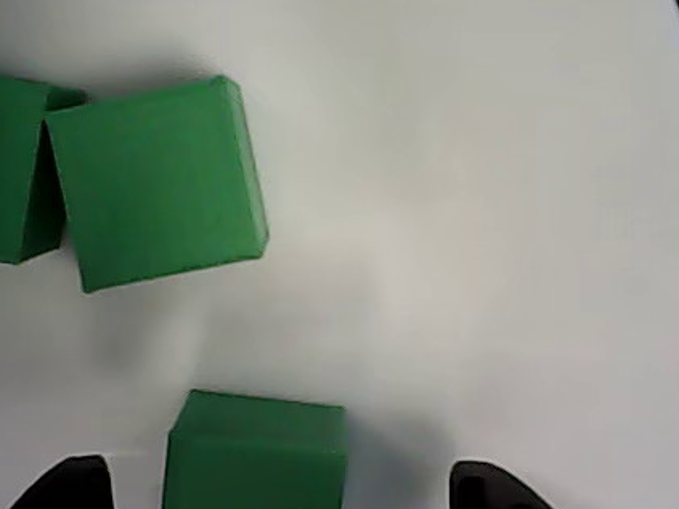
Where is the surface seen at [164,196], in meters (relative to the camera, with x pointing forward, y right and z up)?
(0.090, -0.018, 0.006)

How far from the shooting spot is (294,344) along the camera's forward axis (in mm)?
112

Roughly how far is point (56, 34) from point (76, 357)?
0.140 feet

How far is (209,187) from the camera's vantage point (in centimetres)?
9.0

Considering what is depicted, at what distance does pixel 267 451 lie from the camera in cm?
9.4

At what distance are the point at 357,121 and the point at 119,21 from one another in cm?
3.2

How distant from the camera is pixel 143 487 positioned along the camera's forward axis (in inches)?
4.48

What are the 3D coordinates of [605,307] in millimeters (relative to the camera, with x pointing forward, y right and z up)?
(106, 33, -6)

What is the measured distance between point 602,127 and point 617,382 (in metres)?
0.032

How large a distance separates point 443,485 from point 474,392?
14 millimetres

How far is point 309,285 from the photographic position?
4.37 inches

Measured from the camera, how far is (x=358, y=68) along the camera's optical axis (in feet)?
0.342

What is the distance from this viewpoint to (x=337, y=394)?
11.3 cm

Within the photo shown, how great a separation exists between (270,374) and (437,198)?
0.031 m

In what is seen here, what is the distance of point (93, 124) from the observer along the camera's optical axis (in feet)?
0.289

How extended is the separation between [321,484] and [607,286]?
43 mm

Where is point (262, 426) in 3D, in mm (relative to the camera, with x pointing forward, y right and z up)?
(100, -9, -20)

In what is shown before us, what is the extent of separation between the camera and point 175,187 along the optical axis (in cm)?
9.0
